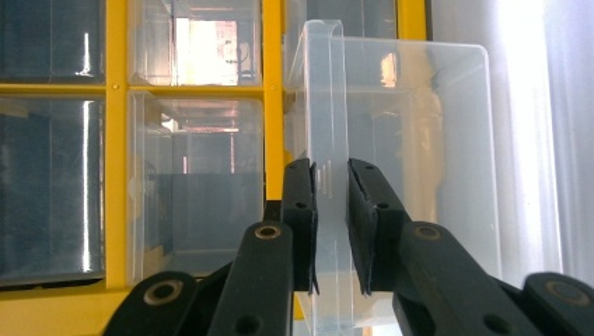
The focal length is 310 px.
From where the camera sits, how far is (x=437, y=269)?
0.192 feet

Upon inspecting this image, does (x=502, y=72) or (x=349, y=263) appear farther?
(x=502, y=72)

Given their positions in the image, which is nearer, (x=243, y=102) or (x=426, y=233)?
(x=426, y=233)

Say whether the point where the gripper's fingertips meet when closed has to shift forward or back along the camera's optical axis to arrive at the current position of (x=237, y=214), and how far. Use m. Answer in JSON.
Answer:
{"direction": "forward", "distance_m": 0.084}

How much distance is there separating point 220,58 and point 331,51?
133mm

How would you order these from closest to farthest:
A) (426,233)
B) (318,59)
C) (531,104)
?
1. (426,233)
2. (318,59)
3. (531,104)

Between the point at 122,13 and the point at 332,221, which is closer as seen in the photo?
the point at 332,221

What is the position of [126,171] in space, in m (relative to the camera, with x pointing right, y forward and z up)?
(-0.101, 0.179, -0.002)

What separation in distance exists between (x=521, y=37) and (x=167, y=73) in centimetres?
19.9

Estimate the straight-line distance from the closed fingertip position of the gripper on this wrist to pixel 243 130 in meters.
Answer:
0.103

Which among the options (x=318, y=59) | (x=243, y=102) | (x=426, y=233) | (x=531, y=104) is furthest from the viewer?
(x=243, y=102)

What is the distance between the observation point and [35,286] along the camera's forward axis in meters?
0.187

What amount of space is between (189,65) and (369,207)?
173 millimetres

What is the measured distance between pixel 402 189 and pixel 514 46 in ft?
0.300

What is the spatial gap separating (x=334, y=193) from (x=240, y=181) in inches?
4.66

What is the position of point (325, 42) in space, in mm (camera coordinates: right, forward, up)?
(8, 91, 38)

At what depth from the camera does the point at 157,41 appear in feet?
0.651

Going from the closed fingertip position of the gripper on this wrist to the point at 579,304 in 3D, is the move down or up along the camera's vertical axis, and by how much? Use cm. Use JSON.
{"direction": "down", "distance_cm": 1.7}

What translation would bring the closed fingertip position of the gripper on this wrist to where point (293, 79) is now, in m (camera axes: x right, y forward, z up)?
(-0.012, 0.064, 0.060)

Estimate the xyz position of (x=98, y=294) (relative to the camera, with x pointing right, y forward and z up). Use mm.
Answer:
(-115, 174, -73)

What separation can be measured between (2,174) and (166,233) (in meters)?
0.126

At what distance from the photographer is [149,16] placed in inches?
7.76

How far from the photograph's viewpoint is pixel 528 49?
14.0 cm

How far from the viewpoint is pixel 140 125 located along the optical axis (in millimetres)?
183

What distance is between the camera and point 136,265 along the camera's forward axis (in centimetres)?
17.7

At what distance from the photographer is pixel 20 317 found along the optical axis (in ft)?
0.559

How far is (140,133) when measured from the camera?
182 mm
